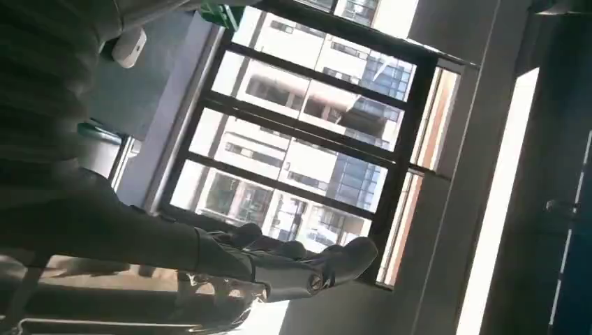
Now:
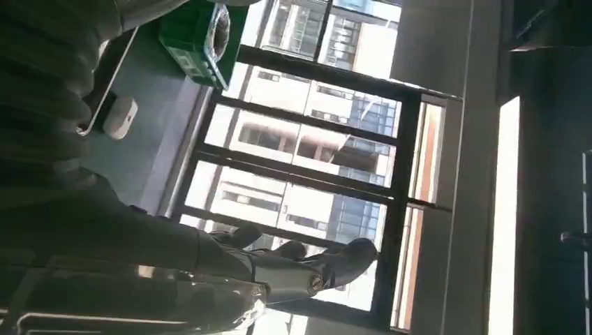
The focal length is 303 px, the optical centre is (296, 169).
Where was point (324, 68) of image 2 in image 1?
[342, 21]
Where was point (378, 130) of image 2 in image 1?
[389, 93]
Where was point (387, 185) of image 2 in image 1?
[391, 150]
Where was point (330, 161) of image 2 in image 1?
[337, 122]
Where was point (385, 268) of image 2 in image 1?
[378, 232]
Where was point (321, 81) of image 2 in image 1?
[336, 35]
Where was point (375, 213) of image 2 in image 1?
[376, 178]
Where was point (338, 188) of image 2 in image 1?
[342, 147]
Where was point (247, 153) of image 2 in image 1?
[254, 105]
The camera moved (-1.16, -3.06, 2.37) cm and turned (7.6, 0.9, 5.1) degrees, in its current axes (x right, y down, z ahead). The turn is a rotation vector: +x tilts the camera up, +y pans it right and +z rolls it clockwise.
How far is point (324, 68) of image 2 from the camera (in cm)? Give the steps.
Same point in image 1: (342, 21)
Lens distortion: small
Corrected for the turn = (342, 21) rotated by (-7.6, -0.9, -5.1) degrees = (324, 65)
Shift in y = 65 - 68 = -3 px, too small to triangulate
Depth by eye ≈ 291.1 cm
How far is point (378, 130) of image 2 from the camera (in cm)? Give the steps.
Same point in image 1: (389, 93)
Lens distortion: small
Corrected for the turn = (389, 93) rotated by (-7.6, -0.9, -5.1) degrees = (376, 127)
Shift in y = 127 - 130 = -3 px, too small to triangulate
Depth by eye ≈ 292.4 cm
